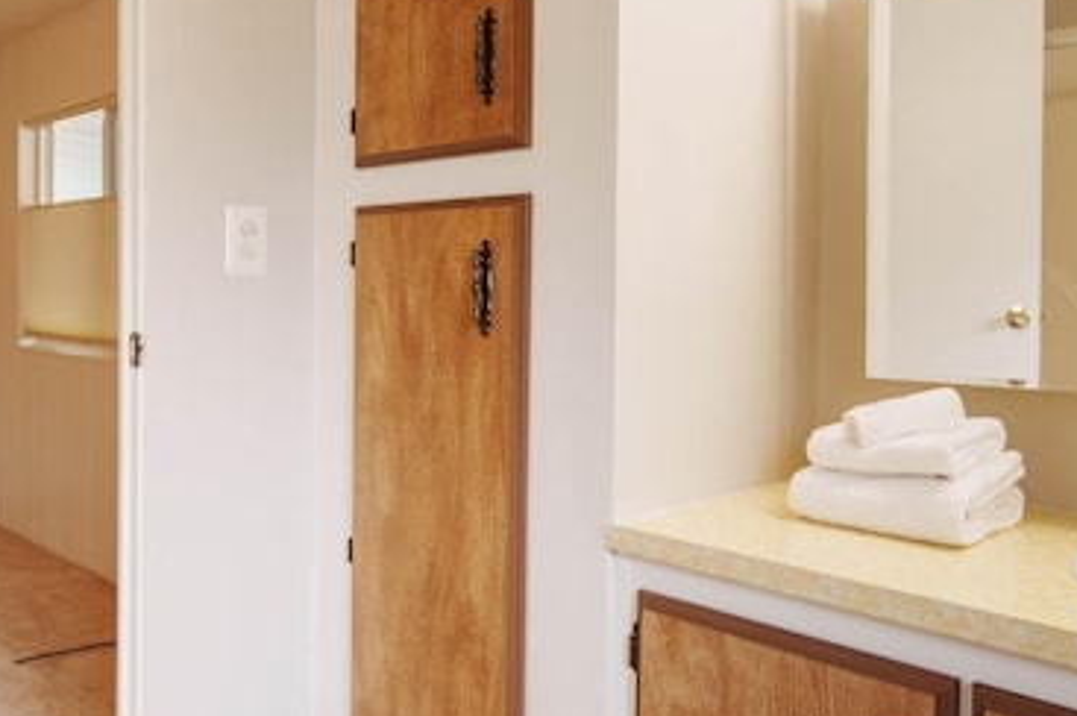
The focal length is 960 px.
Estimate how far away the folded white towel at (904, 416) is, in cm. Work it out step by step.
Opposite edges: (845, 431), (964, 404)
Physical size ≈ 18.0 cm
Size in the image = √((964 − 845)² + (431 − 404)²) = 122 px
Depth = focal length × physical size ÷ size in the image = 960 × 18.0 ÷ 122 = 141.6 cm
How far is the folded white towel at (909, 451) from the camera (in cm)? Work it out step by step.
Opposite edges: (806, 454), (1006, 446)
Physical size ≈ 28.5 cm
Size in the image = √((1006 − 806)² + (454 − 446)²) = 200 px
Depth = focal length × physical size ÷ size in the image = 960 × 28.5 ÷ 200 = 136.8 cm
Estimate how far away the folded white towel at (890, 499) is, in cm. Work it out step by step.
Opposite edges: (790, 512), (1023, 496)
Physical size ≈ 33.6 cm
Size in the image = √((1023 − 790)² + (512 − 496)²) = 234 px
Depth = focal length × physical size ÷ size in the image = 960 × 33.6 ÷ 234 = 137.8 cm
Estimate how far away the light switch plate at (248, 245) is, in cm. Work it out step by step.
Opposite edges: (246, 205), (245, 276)
Physical size ≈ 13.5 cm
Size in the image = √((246 − 245)² + (276 − 205)²) = 71 px
Depth = focal length × physical size ÷ size in the image = 960 × 13.5 ÷ 71 = 182.5 cm
